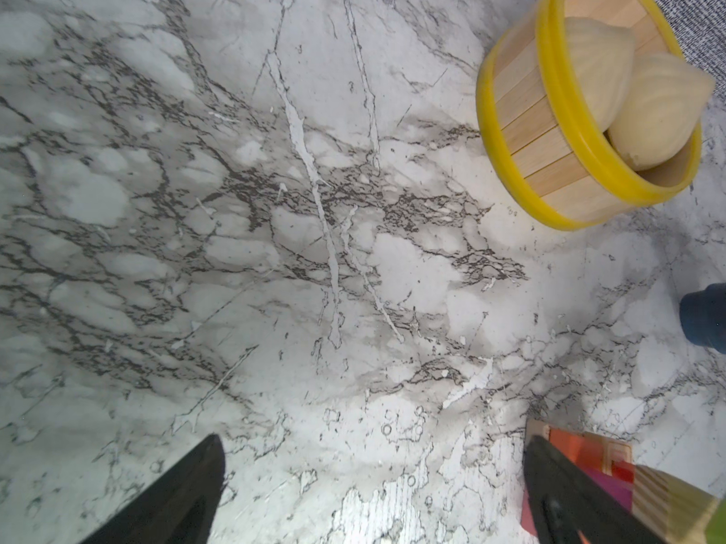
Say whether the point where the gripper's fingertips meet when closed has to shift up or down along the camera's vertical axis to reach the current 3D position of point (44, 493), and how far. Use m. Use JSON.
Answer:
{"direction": "down", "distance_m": 0.023}

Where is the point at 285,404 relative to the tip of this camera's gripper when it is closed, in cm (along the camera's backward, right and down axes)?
(-5.6, -4.0, 0.8)

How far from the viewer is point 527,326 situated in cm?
21.7

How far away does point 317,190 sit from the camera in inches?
6.80

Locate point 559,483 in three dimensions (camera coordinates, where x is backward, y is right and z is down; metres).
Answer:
(-0.073, 0.049, 0.050)

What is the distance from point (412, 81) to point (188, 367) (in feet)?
0.692

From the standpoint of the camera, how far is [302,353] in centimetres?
15.6

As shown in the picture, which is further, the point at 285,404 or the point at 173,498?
the point at 285,404

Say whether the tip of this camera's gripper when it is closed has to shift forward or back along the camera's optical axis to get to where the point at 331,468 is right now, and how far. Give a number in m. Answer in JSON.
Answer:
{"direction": "forward", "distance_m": 0.059}

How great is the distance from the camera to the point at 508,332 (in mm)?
209

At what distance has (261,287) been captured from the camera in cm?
15.3

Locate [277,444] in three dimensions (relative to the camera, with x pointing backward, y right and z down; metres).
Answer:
(-0.145, -0.040, 0.077)

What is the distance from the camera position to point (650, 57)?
210 millimetres

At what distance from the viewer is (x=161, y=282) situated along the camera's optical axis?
13.8cm

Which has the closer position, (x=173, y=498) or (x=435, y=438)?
(x=173, y=498)

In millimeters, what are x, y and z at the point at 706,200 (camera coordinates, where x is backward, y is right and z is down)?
(-360, 421, -83)

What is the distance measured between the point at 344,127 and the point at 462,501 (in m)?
0.220

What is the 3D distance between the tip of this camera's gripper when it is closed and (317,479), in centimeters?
7.4

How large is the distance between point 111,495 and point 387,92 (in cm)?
23.8

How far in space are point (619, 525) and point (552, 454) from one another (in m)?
0.022

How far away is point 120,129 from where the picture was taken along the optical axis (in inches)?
5.59

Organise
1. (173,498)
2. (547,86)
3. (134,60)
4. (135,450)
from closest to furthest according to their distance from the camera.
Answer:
(173,498) < (135,450) < (134,60) < (547,86)

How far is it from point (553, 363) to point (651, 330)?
0.459 feet

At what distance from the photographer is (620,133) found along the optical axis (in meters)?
0.216

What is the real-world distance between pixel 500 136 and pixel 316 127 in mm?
131

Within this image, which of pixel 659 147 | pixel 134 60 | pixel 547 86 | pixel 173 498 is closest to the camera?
pixel 173 498

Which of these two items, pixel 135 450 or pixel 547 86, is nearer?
pixel 135 450
